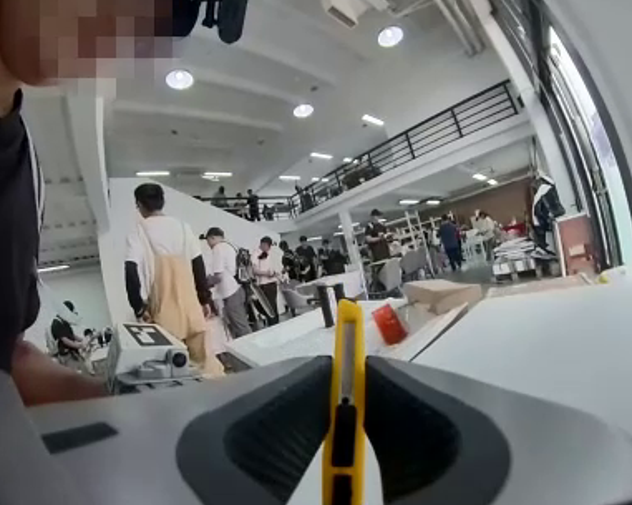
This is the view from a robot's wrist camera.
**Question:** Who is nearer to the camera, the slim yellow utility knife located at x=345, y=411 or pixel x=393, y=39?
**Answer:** The slim yellow utility knife located at x=345, y=411

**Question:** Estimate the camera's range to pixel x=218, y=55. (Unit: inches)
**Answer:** 124.4 inches

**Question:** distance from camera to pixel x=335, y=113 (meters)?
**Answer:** 4.981 meters

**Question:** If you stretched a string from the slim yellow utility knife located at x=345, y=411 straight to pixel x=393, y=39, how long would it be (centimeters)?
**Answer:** 508.3 centimeters

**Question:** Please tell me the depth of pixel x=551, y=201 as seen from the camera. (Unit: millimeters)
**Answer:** 2234 millimeters

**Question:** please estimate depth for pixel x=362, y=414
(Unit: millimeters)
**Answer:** 95 millimeters

